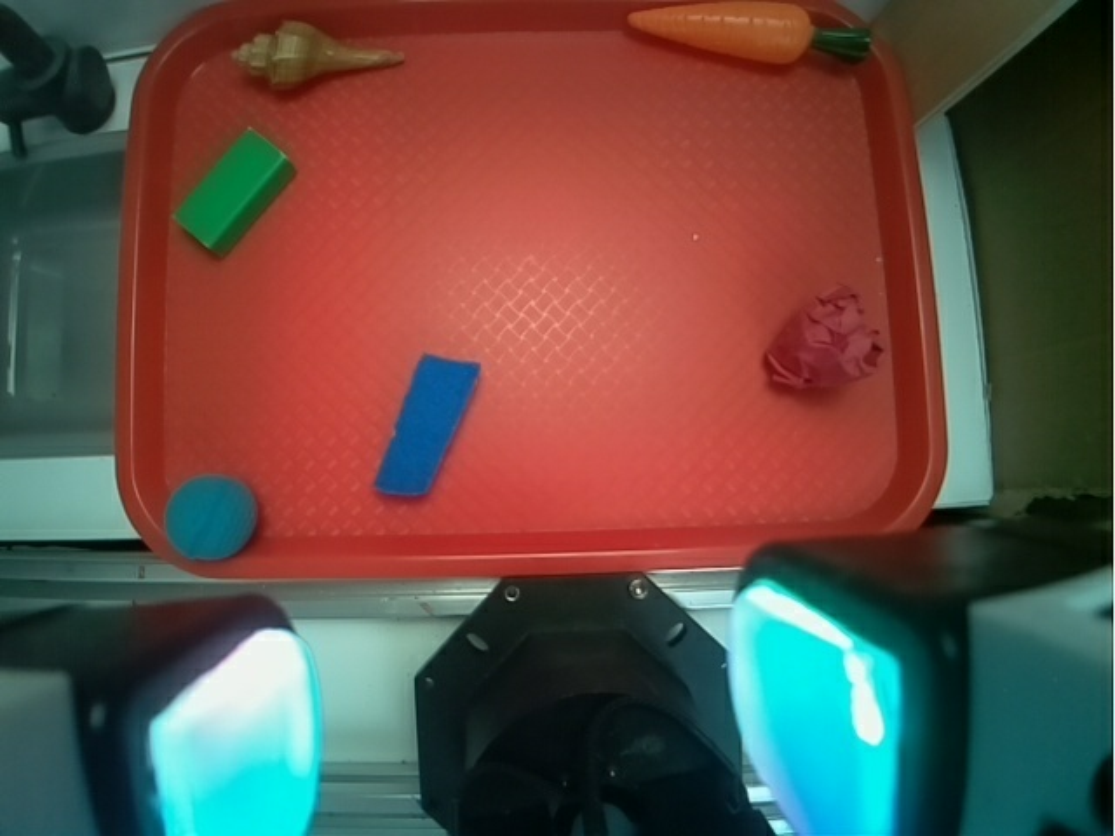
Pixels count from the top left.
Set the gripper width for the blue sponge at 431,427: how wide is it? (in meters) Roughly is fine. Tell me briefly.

Edge to edge, the blue sponge at 431,427 spans 0.03 meters.

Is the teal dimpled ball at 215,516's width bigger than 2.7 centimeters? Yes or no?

Yes.

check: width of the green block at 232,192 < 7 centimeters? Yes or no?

Yes.

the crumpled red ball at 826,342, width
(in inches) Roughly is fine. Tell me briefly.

The crumpled red ball at 826,342 is roughly 2 inches across.

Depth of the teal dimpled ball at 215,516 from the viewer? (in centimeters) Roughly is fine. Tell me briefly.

Looking through the camera, the teal dimpled ball at 215,516 is about 26 centimeters away.

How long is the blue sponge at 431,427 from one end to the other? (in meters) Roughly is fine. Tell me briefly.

The maximum extent of the blue sponge at 431,427 is roughly 0.07 meters.

